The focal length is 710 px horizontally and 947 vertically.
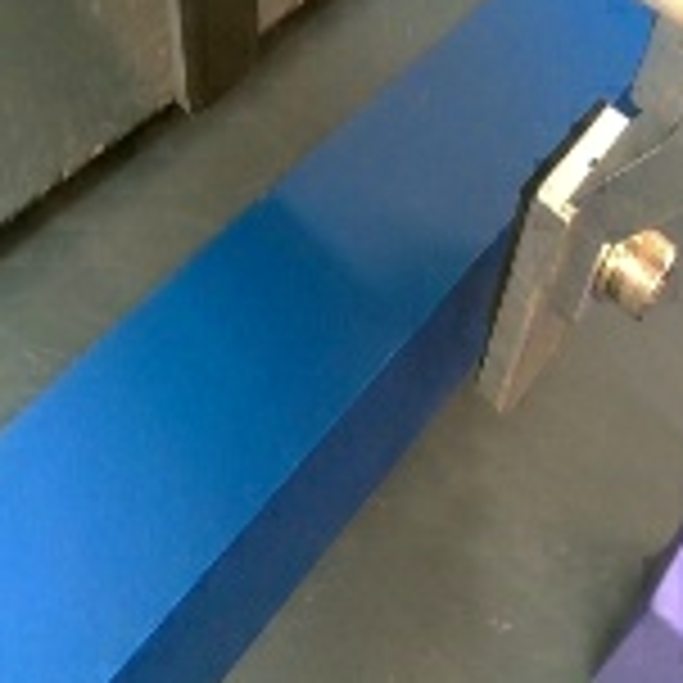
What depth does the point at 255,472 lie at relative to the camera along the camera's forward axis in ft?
0.360

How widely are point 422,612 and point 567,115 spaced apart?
84 mm

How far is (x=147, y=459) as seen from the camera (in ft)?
0.359

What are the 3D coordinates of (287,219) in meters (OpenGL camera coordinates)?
(-0.010, 0.017, -0.135)

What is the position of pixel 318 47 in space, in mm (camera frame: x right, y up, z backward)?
(-7, 68, -220)

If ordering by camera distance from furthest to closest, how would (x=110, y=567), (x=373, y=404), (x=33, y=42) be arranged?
1. (x=33, y=42)
2. (x=373, y=404)
3. (x=110, y=567)

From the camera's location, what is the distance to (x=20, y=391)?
0.156 metres

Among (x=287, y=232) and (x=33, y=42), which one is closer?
(x=287, y=232)

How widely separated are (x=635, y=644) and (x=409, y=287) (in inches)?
2.31

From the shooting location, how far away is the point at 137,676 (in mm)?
100

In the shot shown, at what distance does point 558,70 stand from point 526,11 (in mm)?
17

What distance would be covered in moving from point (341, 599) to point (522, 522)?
0.132 feet

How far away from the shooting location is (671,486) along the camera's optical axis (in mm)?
156

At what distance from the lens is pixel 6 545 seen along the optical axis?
10.1 cm

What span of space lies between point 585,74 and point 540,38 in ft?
0.042

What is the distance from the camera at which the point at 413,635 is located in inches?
5.39

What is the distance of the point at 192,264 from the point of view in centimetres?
12.9

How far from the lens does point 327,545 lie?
5.60 inches

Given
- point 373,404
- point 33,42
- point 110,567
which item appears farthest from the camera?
point 33,42

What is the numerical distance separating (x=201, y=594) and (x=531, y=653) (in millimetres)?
68

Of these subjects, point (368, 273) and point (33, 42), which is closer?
point (368, 273)

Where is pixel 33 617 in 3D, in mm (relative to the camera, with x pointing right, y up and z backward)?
(-43, -29, -97)

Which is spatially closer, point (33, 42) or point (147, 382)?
point (147, 382)
